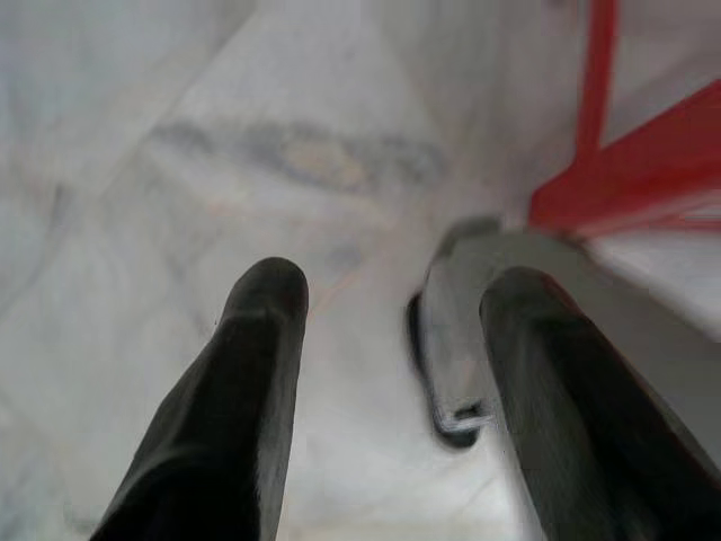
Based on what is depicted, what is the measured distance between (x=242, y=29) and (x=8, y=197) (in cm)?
38.6

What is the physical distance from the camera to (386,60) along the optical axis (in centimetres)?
57.2

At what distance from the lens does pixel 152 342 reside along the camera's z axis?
60.4cm

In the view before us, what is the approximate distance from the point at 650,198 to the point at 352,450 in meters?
0.44

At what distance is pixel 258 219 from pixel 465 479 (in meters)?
0.43

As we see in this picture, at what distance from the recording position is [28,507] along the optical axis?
62.3cm

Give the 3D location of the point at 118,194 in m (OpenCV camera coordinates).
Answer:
(-0.323, -0.103, 0.599)

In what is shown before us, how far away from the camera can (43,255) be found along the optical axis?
60.9cm

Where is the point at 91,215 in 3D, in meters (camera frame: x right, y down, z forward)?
(-0.362, -0.075, 0.602)

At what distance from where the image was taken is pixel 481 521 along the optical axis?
1.921 ft

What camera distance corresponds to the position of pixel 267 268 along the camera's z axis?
0.10m

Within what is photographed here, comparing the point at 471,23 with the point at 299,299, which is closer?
the point at 299,299

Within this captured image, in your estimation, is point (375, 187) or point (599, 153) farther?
point (375, 187)

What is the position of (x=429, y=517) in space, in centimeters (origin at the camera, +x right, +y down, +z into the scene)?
(8.5, 31.8, 58.9)

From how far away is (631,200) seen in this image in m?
0.38

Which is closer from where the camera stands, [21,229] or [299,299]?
[299,299]

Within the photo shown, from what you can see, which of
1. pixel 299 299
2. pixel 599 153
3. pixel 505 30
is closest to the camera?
pixel 299 299

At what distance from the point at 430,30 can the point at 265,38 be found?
8.29 inches

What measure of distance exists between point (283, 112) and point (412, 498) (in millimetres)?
525

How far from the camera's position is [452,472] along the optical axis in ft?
1.92

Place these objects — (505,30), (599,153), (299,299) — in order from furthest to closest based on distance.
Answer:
1. (505,30)
2. (599,153)
3. (299,299)

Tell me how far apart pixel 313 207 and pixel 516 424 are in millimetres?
519

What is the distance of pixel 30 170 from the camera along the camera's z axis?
1.984 ft
